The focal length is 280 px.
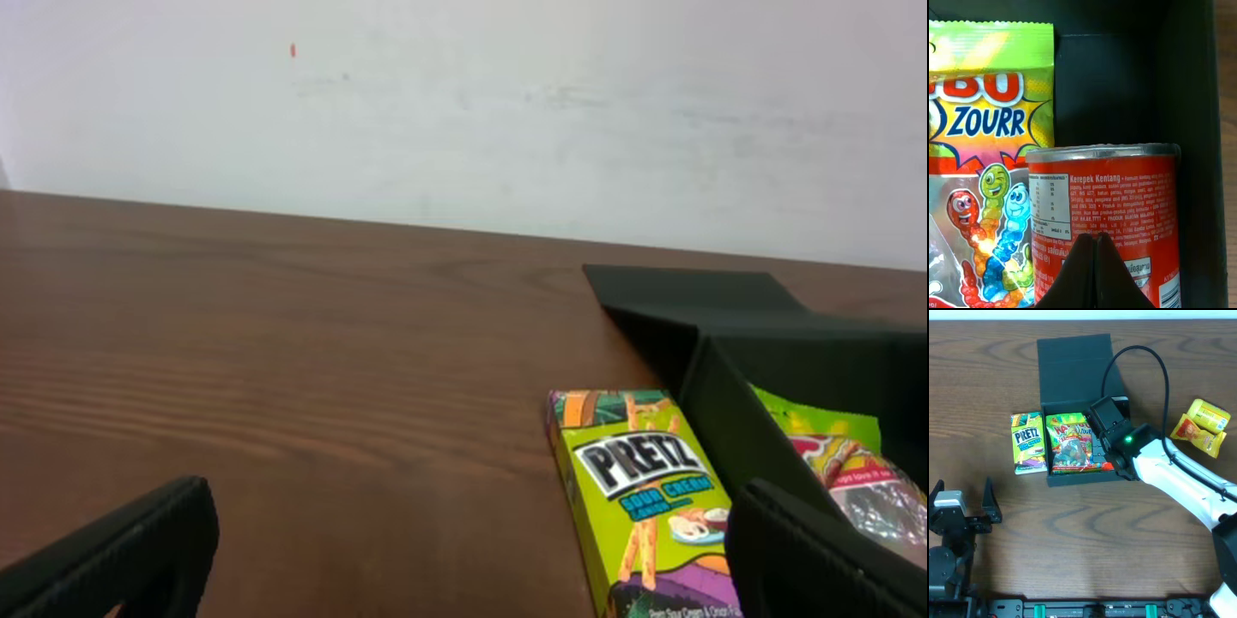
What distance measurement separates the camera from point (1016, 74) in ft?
0.503

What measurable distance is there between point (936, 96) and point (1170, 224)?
0.394 ft

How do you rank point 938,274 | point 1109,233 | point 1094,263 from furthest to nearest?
point 938,274, point 1109,233, point 1094,263

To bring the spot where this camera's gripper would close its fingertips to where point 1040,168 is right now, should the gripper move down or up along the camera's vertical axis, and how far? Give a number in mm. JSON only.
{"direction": "up", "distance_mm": 29}

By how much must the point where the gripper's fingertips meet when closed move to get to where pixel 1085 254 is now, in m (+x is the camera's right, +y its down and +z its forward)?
(-0.002, -0.007, -0.019)

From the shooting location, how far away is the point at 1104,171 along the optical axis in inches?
3.87

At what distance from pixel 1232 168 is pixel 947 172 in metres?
0.160

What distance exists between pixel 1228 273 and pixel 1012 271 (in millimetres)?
128

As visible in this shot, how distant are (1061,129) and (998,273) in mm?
84

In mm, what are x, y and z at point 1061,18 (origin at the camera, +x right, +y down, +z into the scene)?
(-11, -72, 147)

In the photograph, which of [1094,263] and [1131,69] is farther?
[1131,69]

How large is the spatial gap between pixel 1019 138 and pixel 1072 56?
0.200 ft

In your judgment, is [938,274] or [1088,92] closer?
[938,274]

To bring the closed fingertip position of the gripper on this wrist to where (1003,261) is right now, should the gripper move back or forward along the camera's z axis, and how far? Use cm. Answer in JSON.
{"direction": "forward", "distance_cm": 4.0}

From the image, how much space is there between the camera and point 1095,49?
6.58 inches

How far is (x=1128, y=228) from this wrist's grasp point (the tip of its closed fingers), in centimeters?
1.7

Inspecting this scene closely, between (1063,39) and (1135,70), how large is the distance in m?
0.047

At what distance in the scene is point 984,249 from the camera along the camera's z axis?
0.134 meters

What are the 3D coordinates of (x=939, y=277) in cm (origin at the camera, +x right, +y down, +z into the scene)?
(-6.8, 5.8, 13.2)

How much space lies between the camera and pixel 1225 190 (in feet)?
0.550

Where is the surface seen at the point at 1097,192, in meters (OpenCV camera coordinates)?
(0.005, 0.014, 0.099)

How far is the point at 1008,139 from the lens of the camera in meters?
0.144

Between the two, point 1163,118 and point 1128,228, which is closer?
point 1128,228

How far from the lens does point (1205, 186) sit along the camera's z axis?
0.325 feet

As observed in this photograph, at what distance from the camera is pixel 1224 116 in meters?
0.169

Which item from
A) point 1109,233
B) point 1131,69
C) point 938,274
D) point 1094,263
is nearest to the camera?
point 1094,263

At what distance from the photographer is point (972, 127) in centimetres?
13.8
